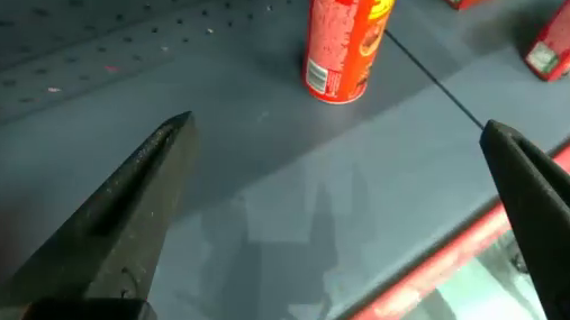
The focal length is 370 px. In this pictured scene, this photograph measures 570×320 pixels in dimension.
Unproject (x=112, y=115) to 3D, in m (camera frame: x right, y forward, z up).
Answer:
(-0.153, 0.342, 0.040)

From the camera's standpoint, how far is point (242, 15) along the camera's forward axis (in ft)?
1.252

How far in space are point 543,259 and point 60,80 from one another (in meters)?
0.356

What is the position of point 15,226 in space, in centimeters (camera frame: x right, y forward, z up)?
(-20.1, 29.2, -4.9)

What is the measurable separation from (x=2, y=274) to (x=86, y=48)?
0.179 meters

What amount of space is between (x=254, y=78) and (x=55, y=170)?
188 mm

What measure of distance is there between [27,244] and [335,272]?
0.228 meters

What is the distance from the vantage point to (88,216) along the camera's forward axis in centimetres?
8.3

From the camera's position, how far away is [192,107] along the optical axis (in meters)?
0.351

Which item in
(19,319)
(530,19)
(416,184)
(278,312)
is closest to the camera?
(19,319)

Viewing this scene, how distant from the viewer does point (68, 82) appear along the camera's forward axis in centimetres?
33.0

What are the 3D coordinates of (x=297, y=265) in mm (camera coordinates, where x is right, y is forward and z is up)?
(9, 287, -80)

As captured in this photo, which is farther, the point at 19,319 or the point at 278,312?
the point at 278,312

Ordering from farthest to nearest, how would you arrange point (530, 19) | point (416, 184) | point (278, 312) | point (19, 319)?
1. point (530, 19)
2. point (416, 184)
3. point (278, 312)
4. point (19, 319)

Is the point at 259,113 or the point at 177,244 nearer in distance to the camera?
the point at 177,244

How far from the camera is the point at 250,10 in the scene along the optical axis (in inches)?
15.12

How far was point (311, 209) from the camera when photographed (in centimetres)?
31.0

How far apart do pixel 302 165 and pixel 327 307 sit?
11.7cm

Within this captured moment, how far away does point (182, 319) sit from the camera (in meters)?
0.265

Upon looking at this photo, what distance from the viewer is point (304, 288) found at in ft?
0.915

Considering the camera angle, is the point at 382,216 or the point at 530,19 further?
the point at 530,19

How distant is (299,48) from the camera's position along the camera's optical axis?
395 mm

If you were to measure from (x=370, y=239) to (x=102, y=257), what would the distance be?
0.253 metres
